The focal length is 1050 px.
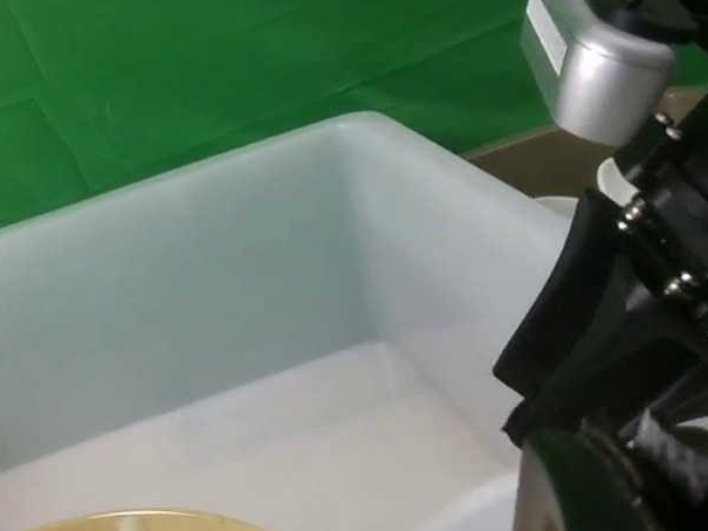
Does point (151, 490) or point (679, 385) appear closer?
point (679, 385)

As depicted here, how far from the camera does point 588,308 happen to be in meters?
0.366

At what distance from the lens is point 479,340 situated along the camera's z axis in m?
0.538

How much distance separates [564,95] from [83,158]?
42.3 centimetres

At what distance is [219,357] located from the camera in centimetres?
66.3

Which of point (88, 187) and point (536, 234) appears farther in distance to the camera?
point (88, 187)

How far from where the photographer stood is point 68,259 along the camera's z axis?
0.607 metres

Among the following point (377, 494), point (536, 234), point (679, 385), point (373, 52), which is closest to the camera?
point (679, 385)

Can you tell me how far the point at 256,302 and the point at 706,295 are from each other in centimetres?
38.5

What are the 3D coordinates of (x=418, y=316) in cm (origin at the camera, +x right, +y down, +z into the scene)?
(3.6, 2.9, 61.3)

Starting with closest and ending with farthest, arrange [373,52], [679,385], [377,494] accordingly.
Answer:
[679,385], [377,494], [373,52]

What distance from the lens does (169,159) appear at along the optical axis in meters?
0.669

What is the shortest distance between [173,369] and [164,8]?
0.733 ft

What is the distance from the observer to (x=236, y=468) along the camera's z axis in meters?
0.602

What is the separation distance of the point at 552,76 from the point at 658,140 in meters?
0.058

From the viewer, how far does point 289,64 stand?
0.670 meters

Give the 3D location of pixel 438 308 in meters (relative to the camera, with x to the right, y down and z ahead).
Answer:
(0.045, 0.023, 0.579)

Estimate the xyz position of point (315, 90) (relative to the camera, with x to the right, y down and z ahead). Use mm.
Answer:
(-25, -113, 682)

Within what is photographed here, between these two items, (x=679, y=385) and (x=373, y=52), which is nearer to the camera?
(x=679, y=385)

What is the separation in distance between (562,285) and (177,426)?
0.352 m

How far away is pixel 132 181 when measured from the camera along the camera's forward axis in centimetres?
66.7

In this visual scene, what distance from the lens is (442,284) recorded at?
1.841ft

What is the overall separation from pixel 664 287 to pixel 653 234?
0.069ft
